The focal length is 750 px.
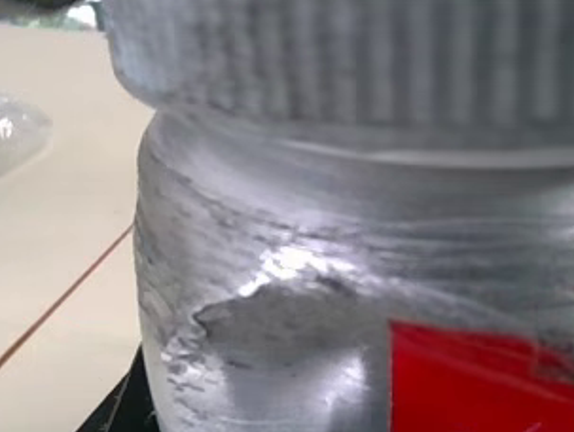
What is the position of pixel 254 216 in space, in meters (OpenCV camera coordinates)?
(-0.002, 0.000, 0.056)

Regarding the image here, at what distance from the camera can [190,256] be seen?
0.189 feet

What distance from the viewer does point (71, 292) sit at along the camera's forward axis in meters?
0.350

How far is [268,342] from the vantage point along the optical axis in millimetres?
55

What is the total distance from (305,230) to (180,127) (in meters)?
0.013

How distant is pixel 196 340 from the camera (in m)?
0.057

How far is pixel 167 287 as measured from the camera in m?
0.059

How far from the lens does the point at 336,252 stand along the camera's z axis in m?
0.054

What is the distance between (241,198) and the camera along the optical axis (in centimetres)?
5.6

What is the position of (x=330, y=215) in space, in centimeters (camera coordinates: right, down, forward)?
(0.3, 0.0, 5.4)

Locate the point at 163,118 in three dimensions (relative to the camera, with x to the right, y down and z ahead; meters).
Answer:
(-0.009, -0.008, 0.060)

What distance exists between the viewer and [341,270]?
0.054 m

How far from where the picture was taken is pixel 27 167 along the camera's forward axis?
481mm
